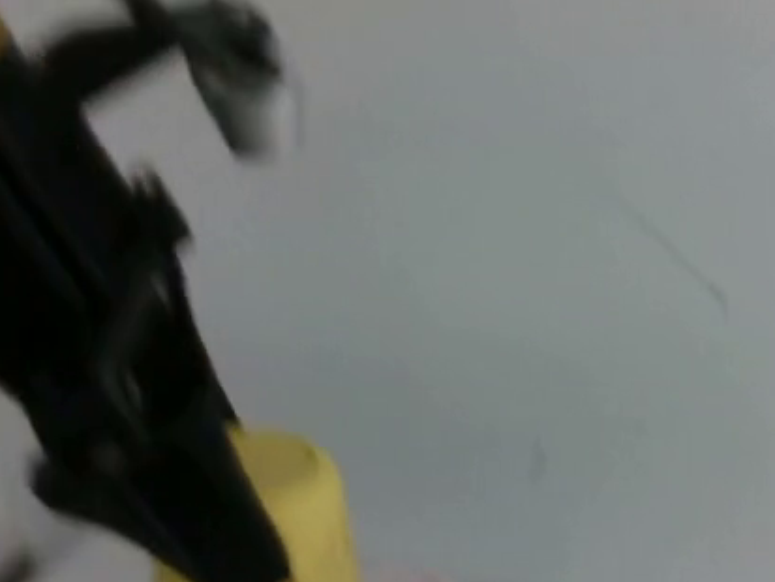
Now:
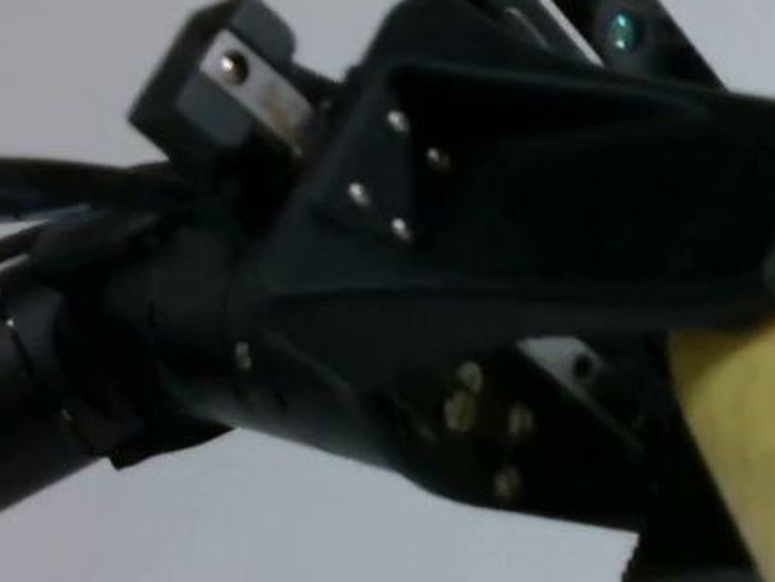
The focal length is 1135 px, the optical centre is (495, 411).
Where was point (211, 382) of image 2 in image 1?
moved
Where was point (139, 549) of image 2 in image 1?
out of view
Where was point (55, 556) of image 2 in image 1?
out of view
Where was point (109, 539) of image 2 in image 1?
out of view
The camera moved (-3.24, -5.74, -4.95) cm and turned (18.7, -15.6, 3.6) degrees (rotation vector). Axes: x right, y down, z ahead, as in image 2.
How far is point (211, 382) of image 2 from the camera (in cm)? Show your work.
In image 1: it moved, so can't triangulate
Estimated depth: about 24.2 cm
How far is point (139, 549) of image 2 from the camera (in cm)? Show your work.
In image 1: out of view, so can't triangulate
Estimated depth: about 68.6 cm
